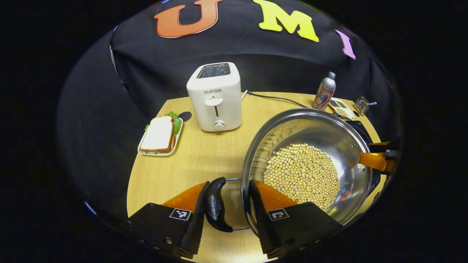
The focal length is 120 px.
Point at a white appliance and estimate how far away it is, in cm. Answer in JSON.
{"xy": [213, 84], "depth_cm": 20.1}
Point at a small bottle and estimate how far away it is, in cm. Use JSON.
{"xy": [327, 87], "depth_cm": 26.1}
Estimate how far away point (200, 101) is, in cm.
22.1
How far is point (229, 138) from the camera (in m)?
0.300
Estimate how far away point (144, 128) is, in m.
0.511
